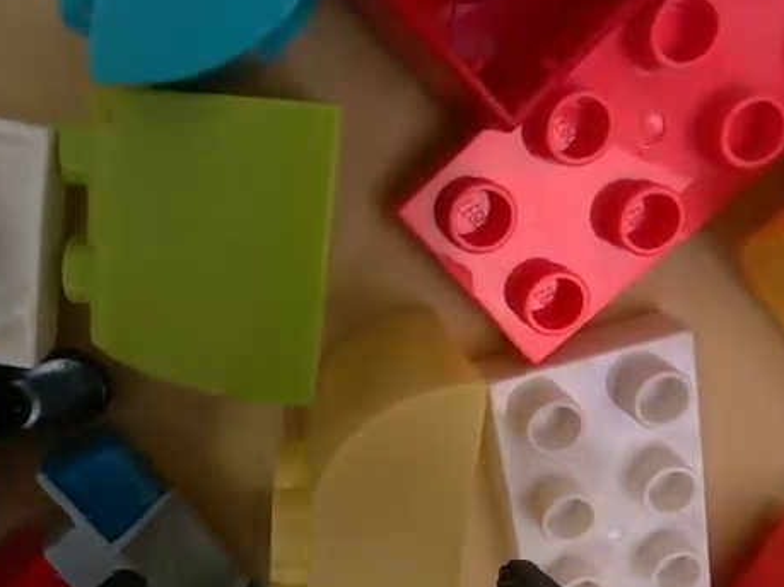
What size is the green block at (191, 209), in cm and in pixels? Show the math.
Real size ~ 3.2 cm
Endpoints: (177, 382), (201, 95)
Apparent size = sqrt((201 - 177)**2 + (382 - 95)**2) = 288 px
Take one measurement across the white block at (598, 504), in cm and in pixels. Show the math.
Real size ~ 3.0 cm
Endpoints: (511, 511), (702, 497)
Apparent size = sqrt((702 - 511)**2 + (511 - 497)**2) = 192 px
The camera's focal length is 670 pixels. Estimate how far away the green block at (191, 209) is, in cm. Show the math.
Depth = focal length * real size / apparent size = 670 * 3.2 / 288 = 7.4 cm
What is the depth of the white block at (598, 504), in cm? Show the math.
Depth = focal length * real size / apparent size = 670 * 3.0 / 192 = 10.5 cm
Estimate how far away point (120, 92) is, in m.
0.071
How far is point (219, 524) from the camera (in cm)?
11.8
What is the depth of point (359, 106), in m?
0.095
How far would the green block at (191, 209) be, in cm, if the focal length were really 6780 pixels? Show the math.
Depth = focal length * real size / apparent size = 6780 * 3.2 / 288 = 75.3 cm
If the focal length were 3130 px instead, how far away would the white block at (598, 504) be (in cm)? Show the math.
Depth = focal length * real size / apparent size = 3130 * 3.0 / 192 = 48.9 cm
